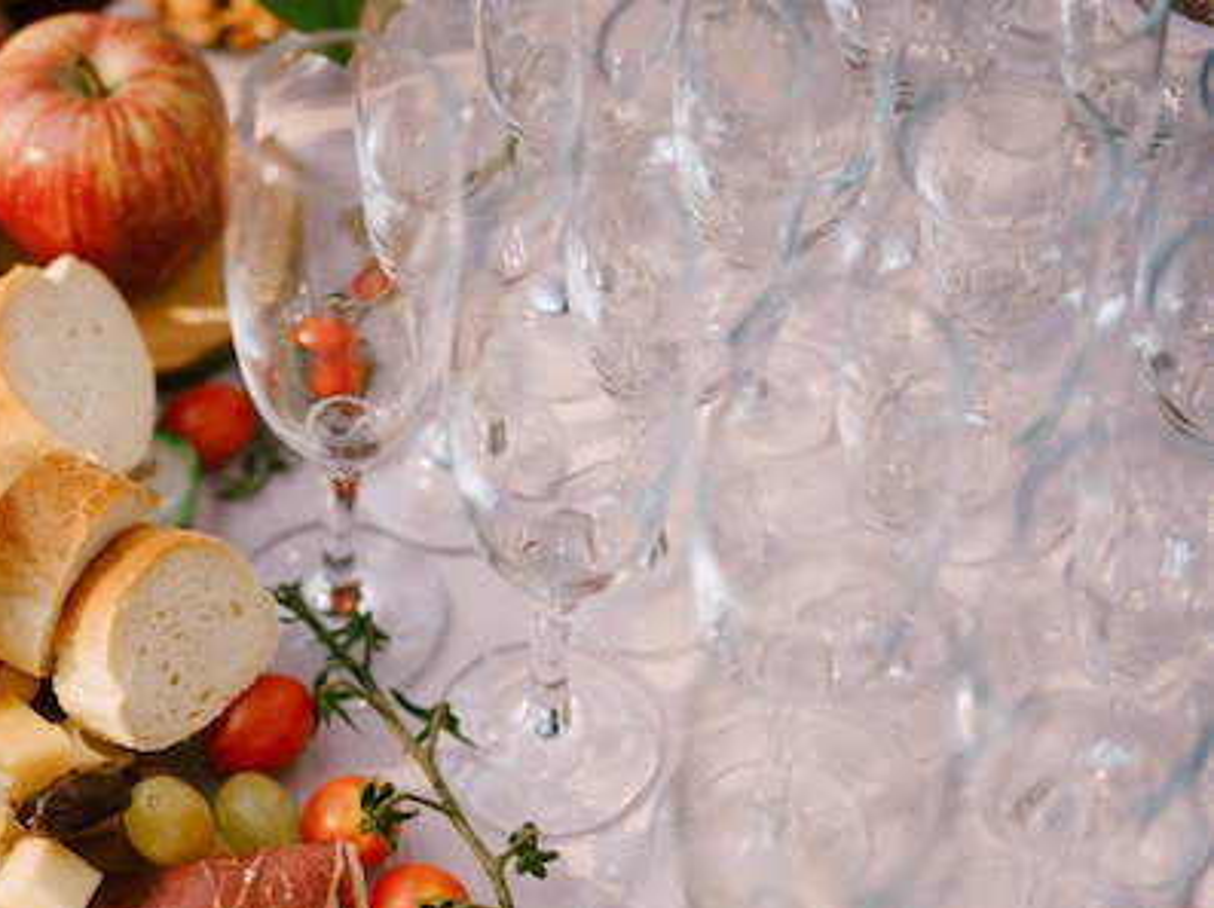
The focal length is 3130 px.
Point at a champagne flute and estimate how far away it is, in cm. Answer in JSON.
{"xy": [347, 307], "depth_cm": 89.8}
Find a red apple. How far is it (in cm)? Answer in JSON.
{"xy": [99, 145], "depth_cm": 101.8}
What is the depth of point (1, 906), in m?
0.86
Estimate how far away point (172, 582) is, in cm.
89.3
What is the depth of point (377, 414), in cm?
89.1
